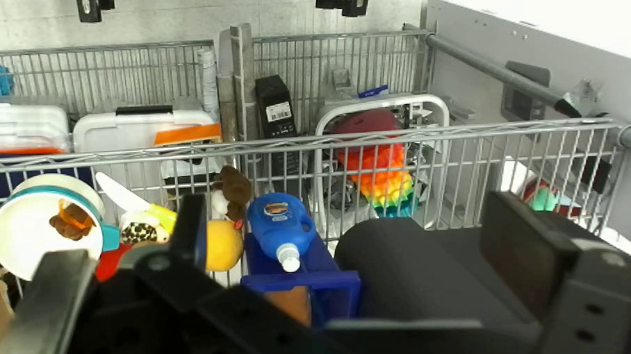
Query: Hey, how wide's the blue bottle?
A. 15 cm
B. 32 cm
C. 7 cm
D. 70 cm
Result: C
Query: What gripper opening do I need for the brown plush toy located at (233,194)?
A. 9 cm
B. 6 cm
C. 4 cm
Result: C
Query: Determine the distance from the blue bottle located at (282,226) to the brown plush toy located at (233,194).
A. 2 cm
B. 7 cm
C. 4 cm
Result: B
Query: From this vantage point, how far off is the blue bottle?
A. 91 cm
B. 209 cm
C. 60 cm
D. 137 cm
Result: C
